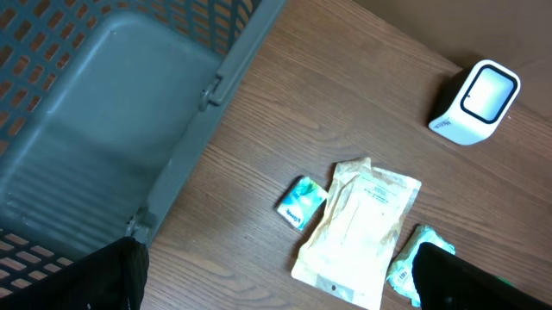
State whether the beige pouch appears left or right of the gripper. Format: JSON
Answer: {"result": "right"}
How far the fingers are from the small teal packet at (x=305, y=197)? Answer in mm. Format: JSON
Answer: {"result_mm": 349}
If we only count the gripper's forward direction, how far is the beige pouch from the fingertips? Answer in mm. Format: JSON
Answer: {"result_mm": 254}
